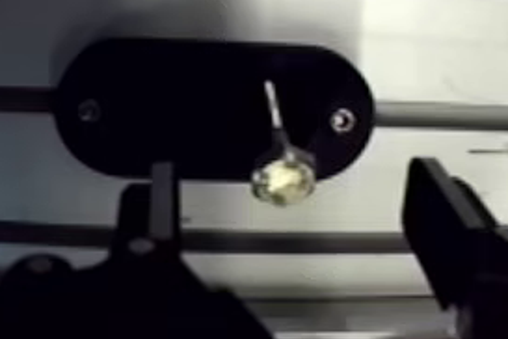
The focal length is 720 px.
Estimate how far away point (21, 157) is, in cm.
24.2
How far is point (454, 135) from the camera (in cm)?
24.2
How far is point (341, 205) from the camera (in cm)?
24.9
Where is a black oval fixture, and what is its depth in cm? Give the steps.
Location: (166, 105)
Edges: (52, 105), (372, 115)
Size in pixels = √((372 - 52)² + (115 - 105)²) = 320 px
Physical size ≈ 10.5 cm
Distance = focal length × physical size / size in pixels = 720 × 10.5 / 320 = 23.6 cm
